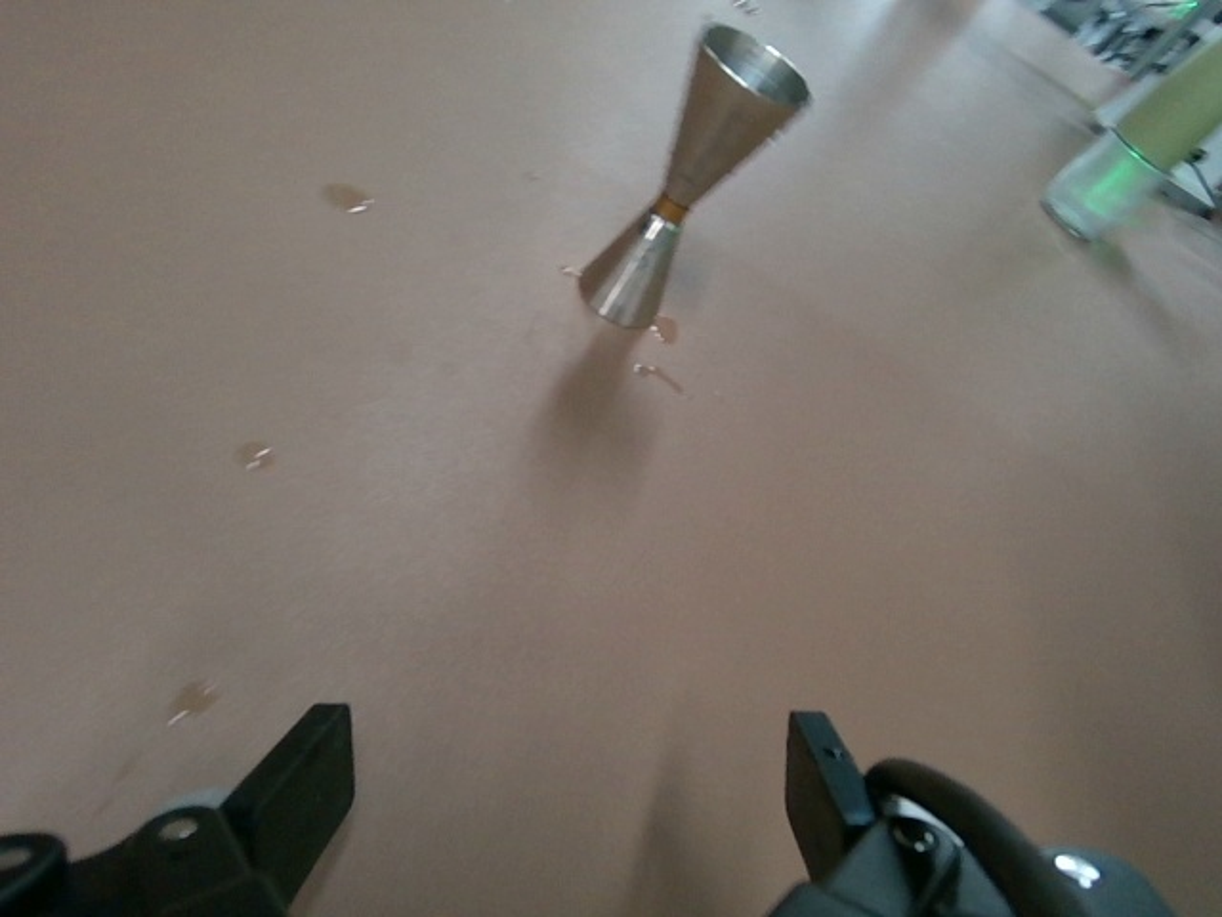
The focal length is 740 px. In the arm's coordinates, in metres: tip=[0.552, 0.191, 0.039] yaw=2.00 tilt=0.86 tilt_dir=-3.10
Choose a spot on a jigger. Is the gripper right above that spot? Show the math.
Jigger: at (745, 90)
Where the gripper would land: (512, 800)
Offset right in the image ≈ 0.030 m
Offset up in the image ≈ 0.201 m
Image right, in the arm's axes = (cos(yaw), sin(yaw)) = (cos(2.00), sin(2.00)) = (-0.416, 0.909)
Image up, in the arm's axes = (-sin(yaw), cos(yaw)) = (-0.909, -0.416)
Move = offset right × image right + offset up × image up = 0.030 × (-0.416, 0.909) + 0.201 × (-0.909, -0.416) = (-0.195, -0.056) m
Goal = tip + move = (0.552, 0.191) + (-0.195, -0.056) = (0.357, 0.135) m
Distance to move = √((-0.195)² + (-0.056)²) = 0.203 m
Lined up (within 0.02 m)? 0.203 ≥ 0.02, so no
